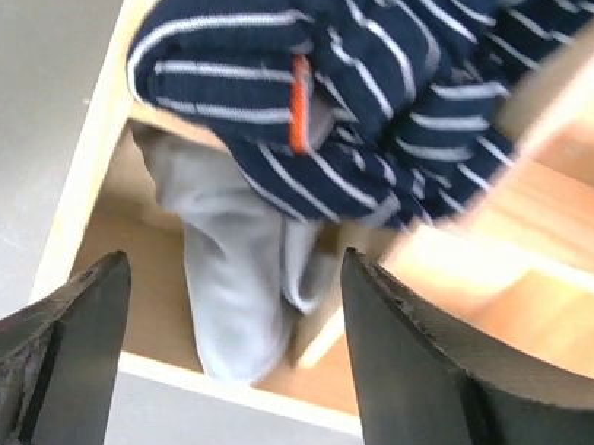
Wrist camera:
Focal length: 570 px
Let me check the distance from the point at column 470, row 8 to the point at column 21, row 270. Use centimetres. Format: JSON

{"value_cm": 17.9}

Need depth of the wooden tray at pixel column 104, row 124 from the camera. Use centimetres. Format: JSON

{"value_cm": 10.7}

